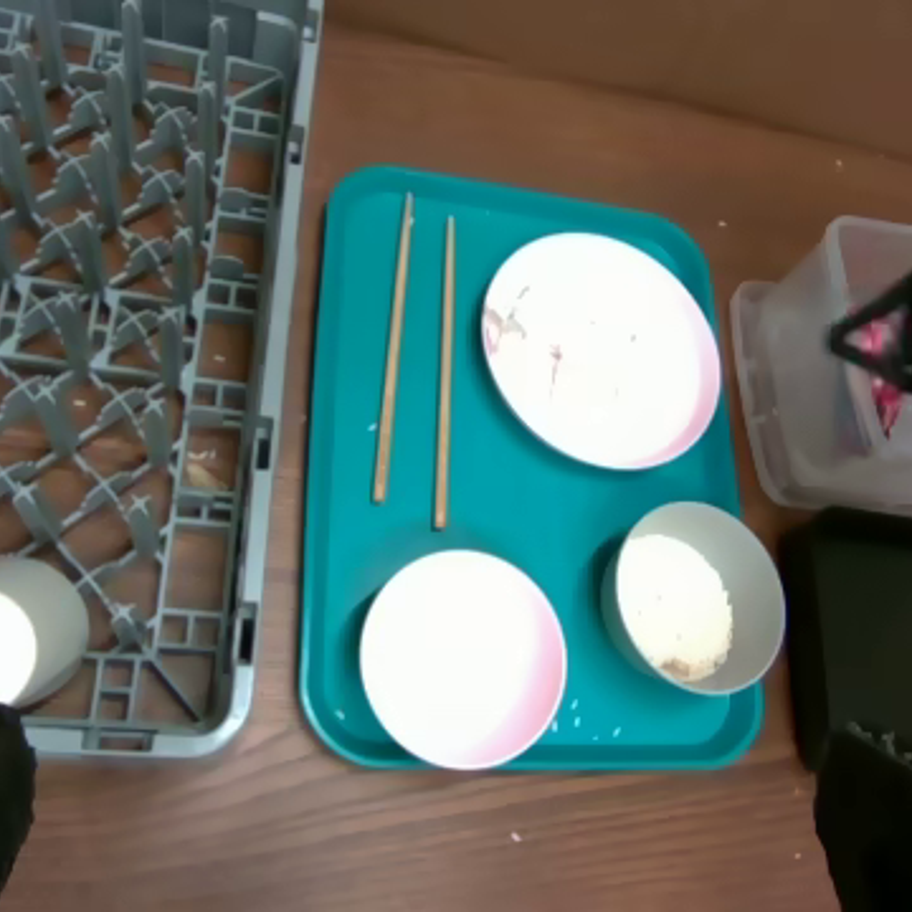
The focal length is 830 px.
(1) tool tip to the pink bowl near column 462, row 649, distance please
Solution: roughly 39.5 centimetres
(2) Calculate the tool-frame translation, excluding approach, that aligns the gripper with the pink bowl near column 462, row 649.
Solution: 2.0 centimetres to the right / 24.1 centimetres down
